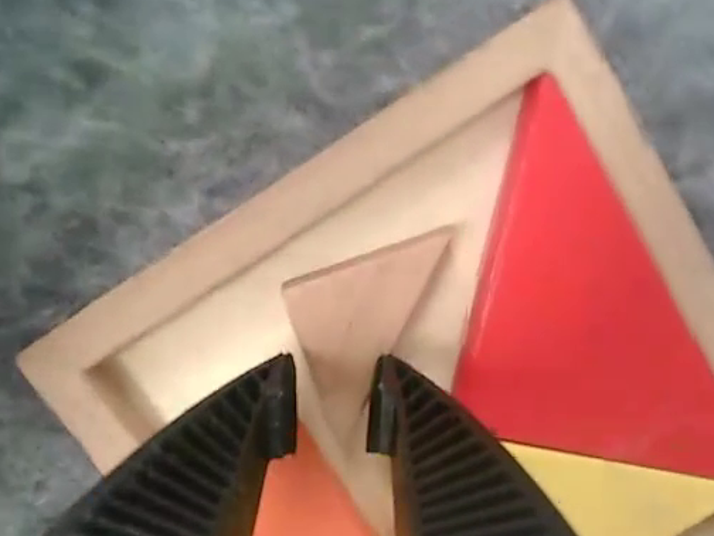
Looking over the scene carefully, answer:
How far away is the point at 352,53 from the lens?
12.2 cm

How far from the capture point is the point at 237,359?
0.131 metres

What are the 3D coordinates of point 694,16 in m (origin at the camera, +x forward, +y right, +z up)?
(0.127, 0.064, 0.048)

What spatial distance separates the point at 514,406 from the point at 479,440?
0.036 m

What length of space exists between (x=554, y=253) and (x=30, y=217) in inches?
4.01

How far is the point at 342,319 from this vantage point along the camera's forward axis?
0.425 feet

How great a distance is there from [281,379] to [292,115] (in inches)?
1.97

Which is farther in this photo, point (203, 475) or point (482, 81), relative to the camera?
point (482, 81)

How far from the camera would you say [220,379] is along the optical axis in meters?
0.131

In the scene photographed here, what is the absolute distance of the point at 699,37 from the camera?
0.128 m

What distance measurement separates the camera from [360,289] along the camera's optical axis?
0.423ft

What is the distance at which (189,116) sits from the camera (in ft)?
0.398

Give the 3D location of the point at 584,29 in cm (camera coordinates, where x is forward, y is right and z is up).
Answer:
(12.3, 4.2, 4.5)

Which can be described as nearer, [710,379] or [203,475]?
[203,475]

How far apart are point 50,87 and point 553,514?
0.363 ft

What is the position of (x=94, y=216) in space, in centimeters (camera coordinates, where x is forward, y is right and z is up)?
(12.3, -5.1, 1.0)

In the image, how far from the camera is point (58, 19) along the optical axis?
11.6 cm

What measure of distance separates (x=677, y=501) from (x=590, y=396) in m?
0.030

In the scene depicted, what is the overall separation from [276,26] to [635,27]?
0.068 meters

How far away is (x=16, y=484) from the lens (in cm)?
13.2
